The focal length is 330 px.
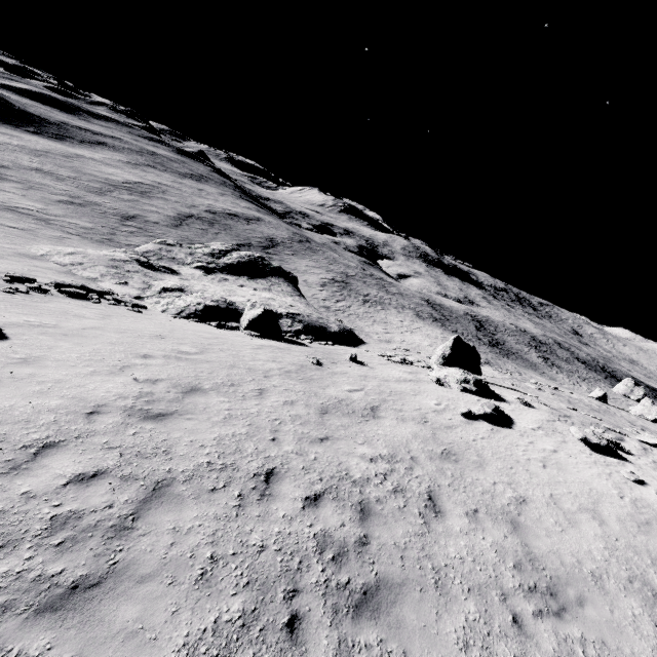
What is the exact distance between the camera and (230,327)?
2075 centimetres

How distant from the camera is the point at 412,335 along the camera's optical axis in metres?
48.8

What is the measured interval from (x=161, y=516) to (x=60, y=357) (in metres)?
6.56

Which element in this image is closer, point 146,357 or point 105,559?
point 105,559

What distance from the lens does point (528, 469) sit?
10703 mm

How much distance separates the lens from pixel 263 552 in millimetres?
5414

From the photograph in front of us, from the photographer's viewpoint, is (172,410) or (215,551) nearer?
(215,551)

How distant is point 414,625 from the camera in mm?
5148

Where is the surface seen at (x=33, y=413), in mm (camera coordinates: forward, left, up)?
(6688, 6008, -1724)

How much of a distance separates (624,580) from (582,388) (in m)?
82.6

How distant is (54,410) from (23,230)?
3454 centimetres

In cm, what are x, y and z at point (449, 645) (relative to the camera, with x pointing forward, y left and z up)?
(505, -186, -487)

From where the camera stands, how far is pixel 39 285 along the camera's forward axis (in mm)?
17000

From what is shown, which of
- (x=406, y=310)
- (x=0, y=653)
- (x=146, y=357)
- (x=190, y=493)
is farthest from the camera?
(x=406, y=310)

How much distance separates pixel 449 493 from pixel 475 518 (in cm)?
81

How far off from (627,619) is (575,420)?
11.7 m

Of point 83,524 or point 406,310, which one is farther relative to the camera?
point 406,310

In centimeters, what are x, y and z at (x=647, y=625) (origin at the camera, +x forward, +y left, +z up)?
(651, -632, -589)

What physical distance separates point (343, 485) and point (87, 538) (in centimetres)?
480

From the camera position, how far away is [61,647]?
3.63 metres

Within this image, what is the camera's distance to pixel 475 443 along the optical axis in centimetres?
1164

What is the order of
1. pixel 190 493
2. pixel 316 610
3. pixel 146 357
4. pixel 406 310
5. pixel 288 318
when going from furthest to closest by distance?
pixel 406 310
pixel 288 318
pixel 146 357
pixel 190 493
pixel 316 610

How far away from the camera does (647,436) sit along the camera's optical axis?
616 inches
